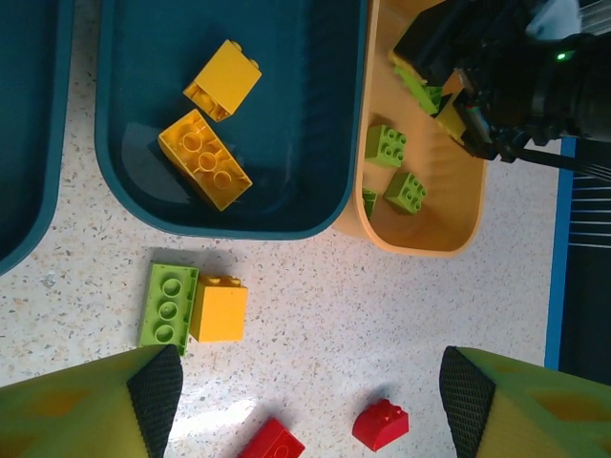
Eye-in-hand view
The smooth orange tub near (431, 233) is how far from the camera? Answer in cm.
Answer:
36.6 cm.
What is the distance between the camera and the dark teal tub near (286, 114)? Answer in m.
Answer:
It's 0.306 m away.
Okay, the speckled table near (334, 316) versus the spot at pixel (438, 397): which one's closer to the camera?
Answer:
The speckled table near (334, 316) is in front.
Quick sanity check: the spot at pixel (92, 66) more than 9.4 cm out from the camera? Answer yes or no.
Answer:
yes
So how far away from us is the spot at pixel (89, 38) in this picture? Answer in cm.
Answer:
Approximately 23.1 cm.
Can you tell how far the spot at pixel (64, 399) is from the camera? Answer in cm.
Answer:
6.8 cm.
